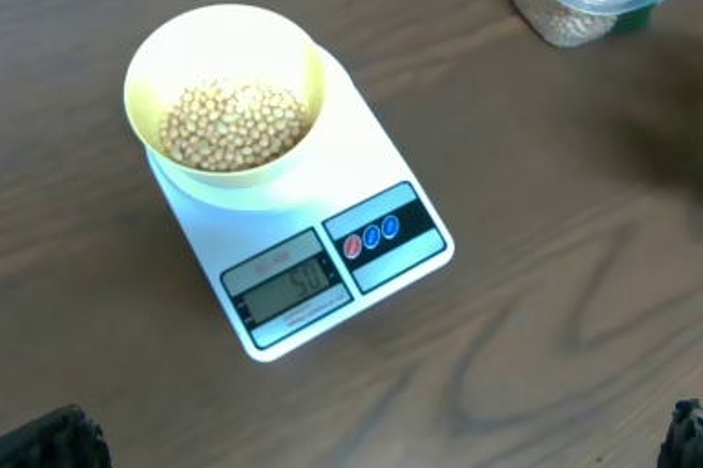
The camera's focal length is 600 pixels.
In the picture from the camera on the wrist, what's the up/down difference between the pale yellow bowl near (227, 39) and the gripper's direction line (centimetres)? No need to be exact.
up by 2cm
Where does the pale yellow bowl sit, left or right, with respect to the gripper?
left
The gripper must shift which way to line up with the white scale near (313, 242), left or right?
left
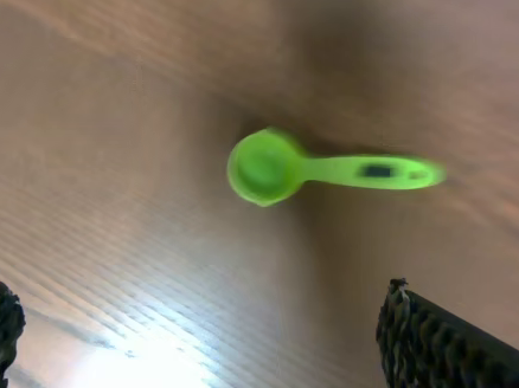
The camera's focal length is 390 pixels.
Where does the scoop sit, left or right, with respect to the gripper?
right
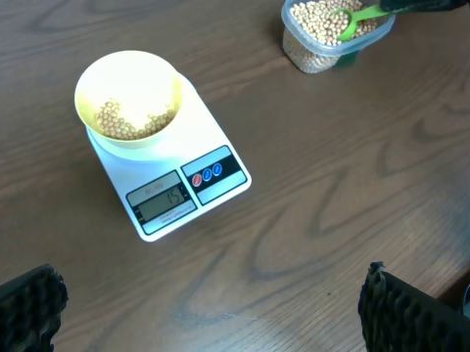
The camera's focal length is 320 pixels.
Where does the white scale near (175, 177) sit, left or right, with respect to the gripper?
left
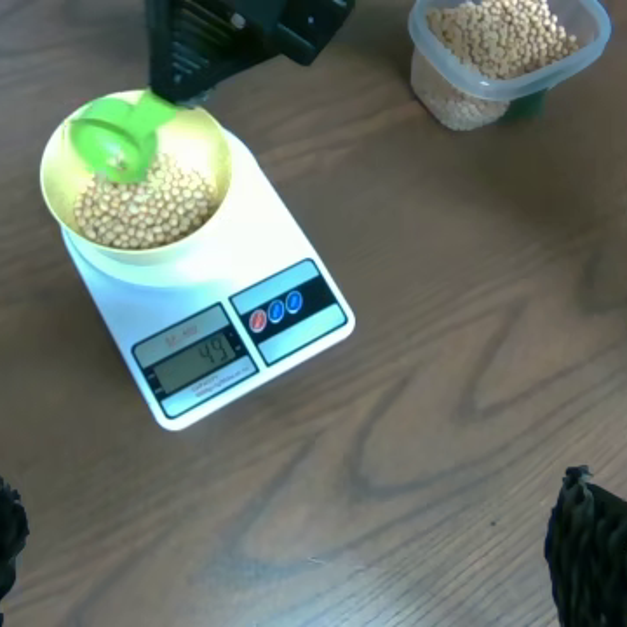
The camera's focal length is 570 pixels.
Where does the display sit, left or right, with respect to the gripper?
left
